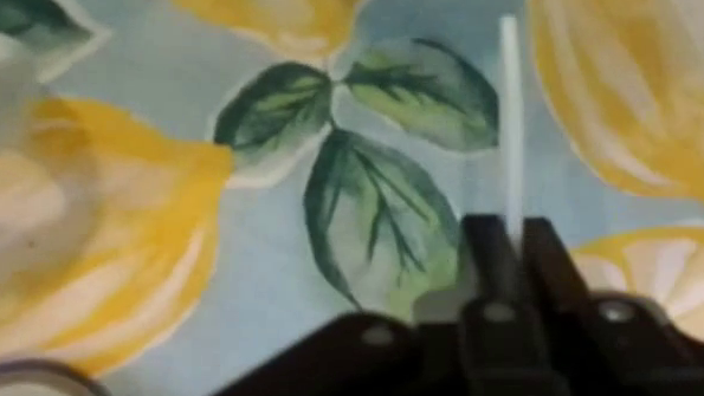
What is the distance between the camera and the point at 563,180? about 8.3 in
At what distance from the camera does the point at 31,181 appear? about 7.7 in
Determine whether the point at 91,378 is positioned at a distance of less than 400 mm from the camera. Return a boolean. true
